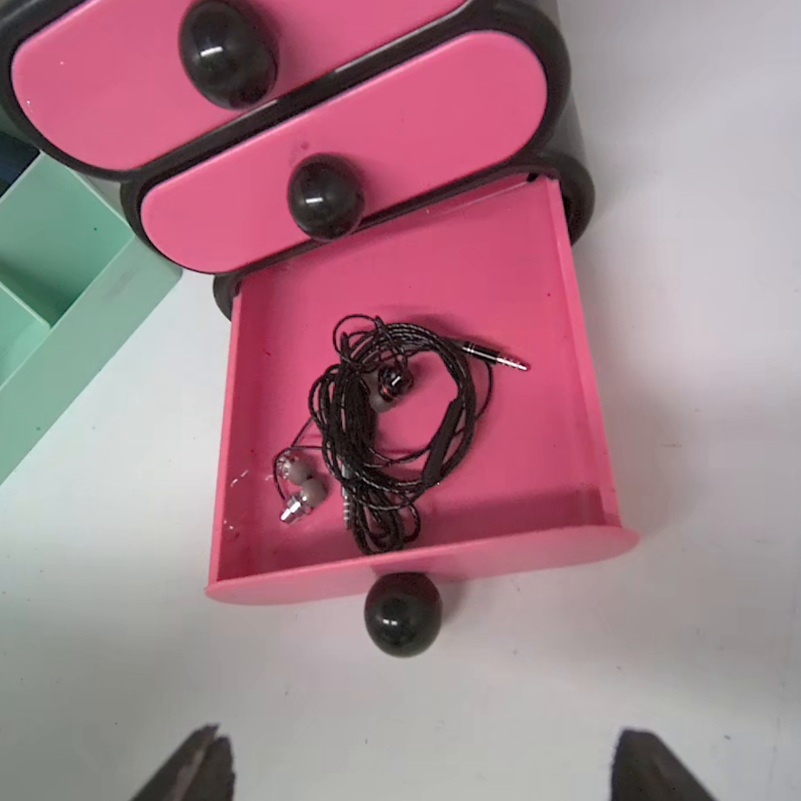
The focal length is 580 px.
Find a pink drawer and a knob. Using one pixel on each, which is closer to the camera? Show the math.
Pink drawer: pixel (447, 114), depth ≈ 21.8 cm
Knob: pixel (228, 53), depth ≈ 17.7 cm
Comparison: 17.7 < 21.8
Closer: knob
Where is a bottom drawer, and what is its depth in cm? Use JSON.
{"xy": [465, 269], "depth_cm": 29.5}
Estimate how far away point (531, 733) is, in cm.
21.3
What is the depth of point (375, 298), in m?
0.312
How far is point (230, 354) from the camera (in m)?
0.296
